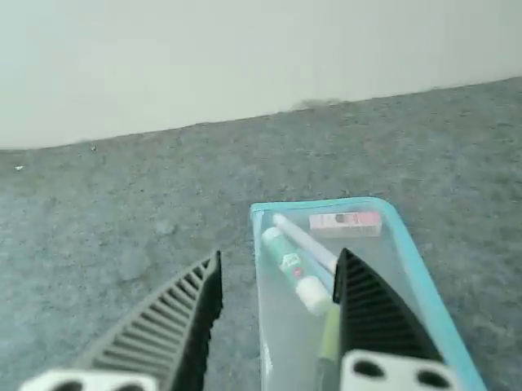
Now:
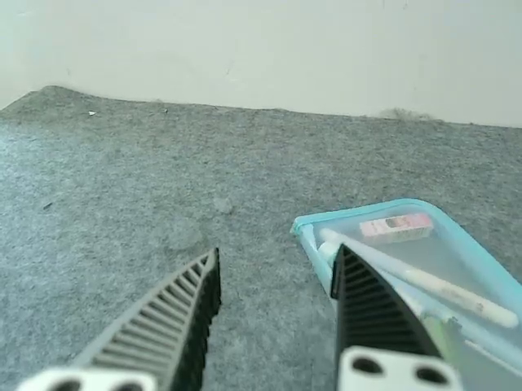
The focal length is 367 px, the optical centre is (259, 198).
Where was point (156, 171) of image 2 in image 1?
[95, 210]
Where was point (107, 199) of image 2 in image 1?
[52, 248]
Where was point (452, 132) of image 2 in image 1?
[358, 110]
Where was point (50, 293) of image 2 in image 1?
[15, 351]
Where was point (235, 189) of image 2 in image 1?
[174, 209]
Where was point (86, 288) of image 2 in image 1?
[49, 338]
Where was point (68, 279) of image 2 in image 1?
[29, 334]
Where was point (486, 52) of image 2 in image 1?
[370, 33]
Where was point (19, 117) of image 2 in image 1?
out of view
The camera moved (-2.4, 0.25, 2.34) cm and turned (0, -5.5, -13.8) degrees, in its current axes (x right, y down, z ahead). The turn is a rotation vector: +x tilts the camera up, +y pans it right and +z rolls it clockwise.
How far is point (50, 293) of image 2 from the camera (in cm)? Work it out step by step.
Same point in image 1: (15, 351)
Lens distortion: small
Corrected for the turn = (15, 351) rotated by (0, 5.5, 13.8) degrees = (36, 287)
Disparity in x = 36 - 50 = -14 px
Pixels from centre = 36 - 259 = -223 px
Depth = (focal length * move right - pixels from centre * move ahead) / disparity = (367 * (-2.4) - (-223) * 2.34) / (-14) = (-880.8 - (-521.82)) / (-14) = -358.98 / (-14) = 25.6 cm
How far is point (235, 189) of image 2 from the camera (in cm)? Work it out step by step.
Same point in image 1: (174, 209)
Lens distortion: small
Corrected for the turn = (174, 209) rotated by (0, 5.5, 13.8) degrees = (210, 193)
Disparity in x = 210 - 235 = -25 px
Pixels from centre = 210 - 259 = -49 px
Depth = (focal length * move right - pixels from centre * move ahead) / disparity = (367 * (-2.4) - (-49) * 2.34) / (-25) = (-880.8 - (-114.66)) / (-25) = -766.14 / (-25) = 30.6 cm
